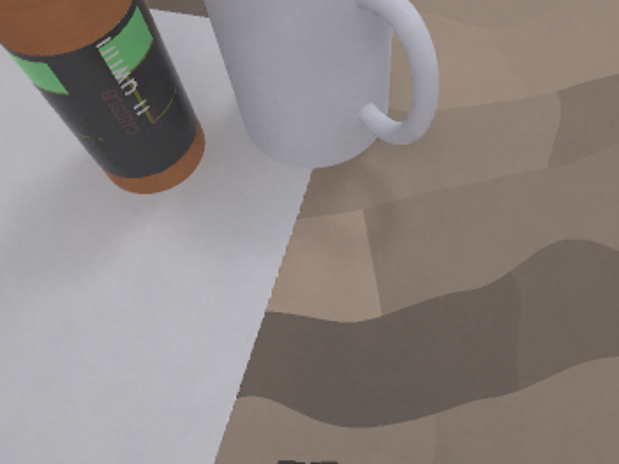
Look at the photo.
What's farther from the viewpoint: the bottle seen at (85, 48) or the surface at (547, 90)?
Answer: My answer is the surface at (547, 90).
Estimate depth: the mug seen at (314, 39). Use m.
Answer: It's about 0.204m away.
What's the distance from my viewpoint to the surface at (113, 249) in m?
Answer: Looks like 0.267m.
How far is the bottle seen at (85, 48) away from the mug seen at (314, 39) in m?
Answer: They're about 0.082m apart.
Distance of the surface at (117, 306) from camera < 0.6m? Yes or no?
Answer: Yes
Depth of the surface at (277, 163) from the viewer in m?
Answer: It's roughly 0.280m from the lens.
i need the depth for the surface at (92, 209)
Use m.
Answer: Around 0.279m.
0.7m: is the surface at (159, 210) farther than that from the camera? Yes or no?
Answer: No
